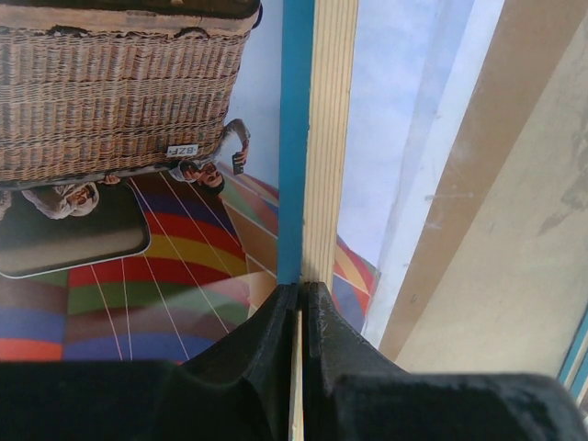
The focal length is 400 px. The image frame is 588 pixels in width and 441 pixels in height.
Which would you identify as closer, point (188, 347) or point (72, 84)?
point (72, 84)

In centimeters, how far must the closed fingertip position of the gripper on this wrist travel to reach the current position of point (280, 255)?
1.8

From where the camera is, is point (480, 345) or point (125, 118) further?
point (480, 345)

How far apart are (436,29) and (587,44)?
0.117 metres

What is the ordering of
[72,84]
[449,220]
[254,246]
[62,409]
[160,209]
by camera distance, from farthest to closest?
[449,220], [254,246], [160,209], [72,84], [62,409]

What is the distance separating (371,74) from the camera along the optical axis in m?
0.147

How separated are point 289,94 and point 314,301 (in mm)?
69

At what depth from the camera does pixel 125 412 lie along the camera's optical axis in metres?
0.031

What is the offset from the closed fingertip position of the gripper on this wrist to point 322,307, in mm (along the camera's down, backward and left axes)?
(-2, 36, -5)

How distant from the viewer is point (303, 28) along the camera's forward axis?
0.126 meters

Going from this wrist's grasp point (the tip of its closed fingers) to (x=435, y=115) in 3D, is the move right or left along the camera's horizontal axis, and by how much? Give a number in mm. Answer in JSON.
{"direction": "right", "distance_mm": 59}

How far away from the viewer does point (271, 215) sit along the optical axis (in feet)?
0.500

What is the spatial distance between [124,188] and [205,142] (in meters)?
0.029

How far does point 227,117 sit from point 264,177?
2.6 cm

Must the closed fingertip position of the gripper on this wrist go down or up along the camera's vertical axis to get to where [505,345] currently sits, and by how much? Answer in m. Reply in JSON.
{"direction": "down", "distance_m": 0.073}

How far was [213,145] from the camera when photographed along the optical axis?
5.21 inches

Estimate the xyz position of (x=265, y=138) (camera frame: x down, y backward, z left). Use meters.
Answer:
(-0.029, -0.140, 0.010)

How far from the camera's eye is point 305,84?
0.128m

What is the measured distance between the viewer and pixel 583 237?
0.288 metres

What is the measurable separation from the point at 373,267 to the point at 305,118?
0.087 meters

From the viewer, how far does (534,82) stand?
0.623 feet

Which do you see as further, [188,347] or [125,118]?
[188,347]

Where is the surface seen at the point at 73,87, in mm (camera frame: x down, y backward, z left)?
(-35, -109, 59)

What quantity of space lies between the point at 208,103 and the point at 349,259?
92mm

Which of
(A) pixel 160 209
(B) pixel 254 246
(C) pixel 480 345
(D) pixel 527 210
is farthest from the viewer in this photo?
(C) pixel 480 345

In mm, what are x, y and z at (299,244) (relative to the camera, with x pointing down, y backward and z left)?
(9, -142, -2)

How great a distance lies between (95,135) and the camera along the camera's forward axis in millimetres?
116
